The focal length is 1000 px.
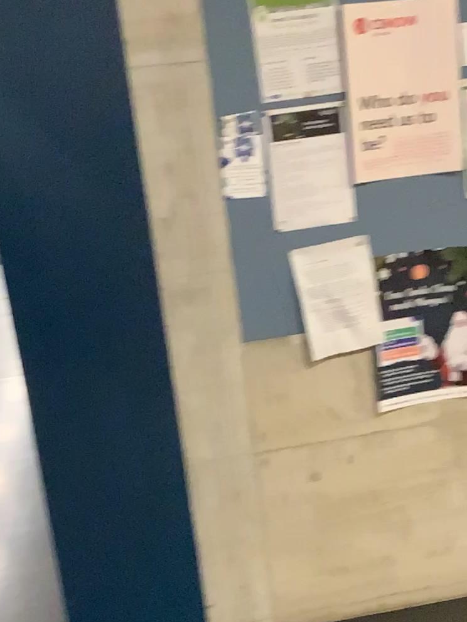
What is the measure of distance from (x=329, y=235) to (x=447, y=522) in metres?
0.90

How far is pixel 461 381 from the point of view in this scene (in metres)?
2.70

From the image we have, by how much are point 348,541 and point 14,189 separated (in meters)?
1.95

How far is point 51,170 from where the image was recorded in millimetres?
1053

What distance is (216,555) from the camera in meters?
2.70

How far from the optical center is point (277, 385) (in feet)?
8.66

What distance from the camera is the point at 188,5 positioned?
2.44m

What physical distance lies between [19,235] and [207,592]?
6.30 feet

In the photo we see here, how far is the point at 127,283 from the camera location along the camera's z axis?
3.56 feet

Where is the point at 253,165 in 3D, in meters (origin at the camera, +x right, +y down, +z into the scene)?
(0.05, -0.36, 2.53)

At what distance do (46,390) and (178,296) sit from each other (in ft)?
4.71

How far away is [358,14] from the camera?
2.48 meters

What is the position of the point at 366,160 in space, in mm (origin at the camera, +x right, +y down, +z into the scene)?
(338, -379, 2557)

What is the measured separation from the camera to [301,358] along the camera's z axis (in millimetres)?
2630

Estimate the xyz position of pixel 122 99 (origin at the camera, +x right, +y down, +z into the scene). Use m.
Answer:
(-0.11, -0.22, 1.06)

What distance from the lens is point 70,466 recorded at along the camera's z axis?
112 cm
